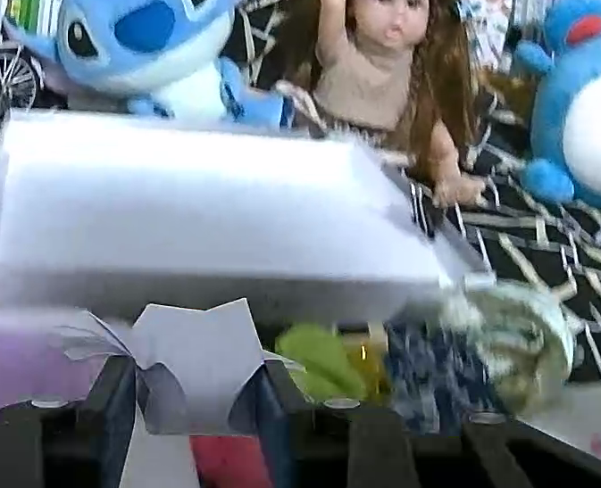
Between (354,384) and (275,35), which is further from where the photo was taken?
(275,35)

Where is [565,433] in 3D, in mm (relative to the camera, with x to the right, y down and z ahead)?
(128, 89, 292)

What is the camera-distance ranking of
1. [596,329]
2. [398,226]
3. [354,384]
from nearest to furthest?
[354,384], [596,329], [398,226]

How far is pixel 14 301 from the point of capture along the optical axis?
1.020 ft

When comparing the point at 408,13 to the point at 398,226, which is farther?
the point at 408,13

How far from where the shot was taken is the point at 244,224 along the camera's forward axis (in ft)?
1.511

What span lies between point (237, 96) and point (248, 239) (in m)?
0.162

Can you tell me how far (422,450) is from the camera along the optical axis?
9.2 centimetres

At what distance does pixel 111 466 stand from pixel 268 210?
0.397 metres

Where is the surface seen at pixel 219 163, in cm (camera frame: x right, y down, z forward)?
(-6.5, -6.5, 53.5)

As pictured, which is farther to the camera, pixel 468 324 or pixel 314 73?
pixel 314 73

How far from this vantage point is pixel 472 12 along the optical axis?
0.706 meters

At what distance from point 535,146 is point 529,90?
94 millimetres

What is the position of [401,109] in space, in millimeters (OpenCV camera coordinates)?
(97, -125, 615)

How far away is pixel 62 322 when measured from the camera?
25.8 centimetres

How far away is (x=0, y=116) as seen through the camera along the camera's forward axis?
1.758ft

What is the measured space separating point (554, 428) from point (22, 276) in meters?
0.267

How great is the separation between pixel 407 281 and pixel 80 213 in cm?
21.4

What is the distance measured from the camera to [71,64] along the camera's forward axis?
0.505 m

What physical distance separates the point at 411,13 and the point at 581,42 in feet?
0.783

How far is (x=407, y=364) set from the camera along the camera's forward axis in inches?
10.42

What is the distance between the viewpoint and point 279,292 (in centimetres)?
35.9

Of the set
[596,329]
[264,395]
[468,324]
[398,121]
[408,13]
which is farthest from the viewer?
[398,121]
